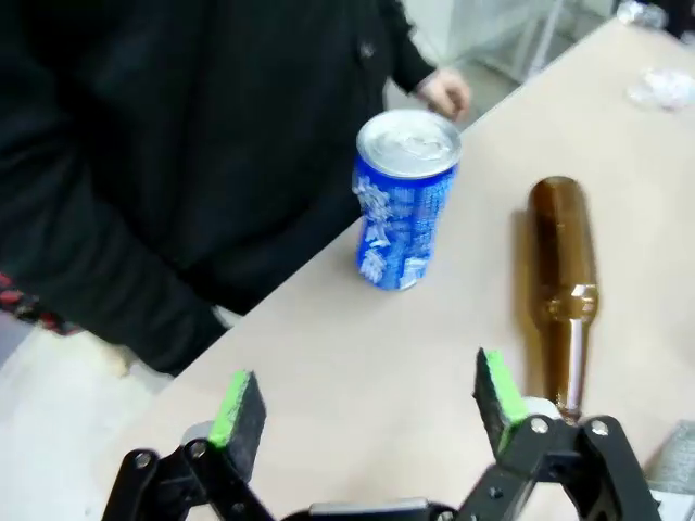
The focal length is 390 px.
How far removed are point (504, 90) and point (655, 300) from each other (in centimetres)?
191.6

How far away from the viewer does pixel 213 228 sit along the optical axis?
0.923 feet

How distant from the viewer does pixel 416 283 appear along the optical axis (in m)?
0.292

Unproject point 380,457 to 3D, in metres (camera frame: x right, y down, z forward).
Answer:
(0.021, 0.123, 0.233)

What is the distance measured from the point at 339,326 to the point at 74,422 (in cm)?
125.7

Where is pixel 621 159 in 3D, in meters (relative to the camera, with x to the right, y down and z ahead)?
(0.310, -0.122, 0.357)

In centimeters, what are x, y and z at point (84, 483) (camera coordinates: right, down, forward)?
(-83.8, 69.0, 91.2)

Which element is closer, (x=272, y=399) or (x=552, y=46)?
(x=272, y=399)

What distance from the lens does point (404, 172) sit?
0.182 meters

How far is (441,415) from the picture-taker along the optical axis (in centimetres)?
24.5

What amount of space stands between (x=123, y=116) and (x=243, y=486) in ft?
0.676

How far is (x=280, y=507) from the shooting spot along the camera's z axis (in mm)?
218

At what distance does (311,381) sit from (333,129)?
0.627ft

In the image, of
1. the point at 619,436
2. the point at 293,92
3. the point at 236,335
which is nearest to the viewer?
the point at 619,436

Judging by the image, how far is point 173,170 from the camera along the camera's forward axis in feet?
0.776

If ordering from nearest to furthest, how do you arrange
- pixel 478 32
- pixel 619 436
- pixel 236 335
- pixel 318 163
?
pixel 619 436 < pixel 236 335 < pixel 318 163 < pixel 478 32

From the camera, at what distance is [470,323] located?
0.903 ft

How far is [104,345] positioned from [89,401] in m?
0.219

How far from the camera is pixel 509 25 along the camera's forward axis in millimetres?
1888

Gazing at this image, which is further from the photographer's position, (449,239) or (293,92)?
(449,239)

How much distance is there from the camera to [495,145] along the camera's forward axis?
1.191 ft

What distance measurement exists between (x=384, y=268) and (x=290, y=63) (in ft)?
0.505

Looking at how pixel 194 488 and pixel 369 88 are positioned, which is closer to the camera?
pixel 194 488
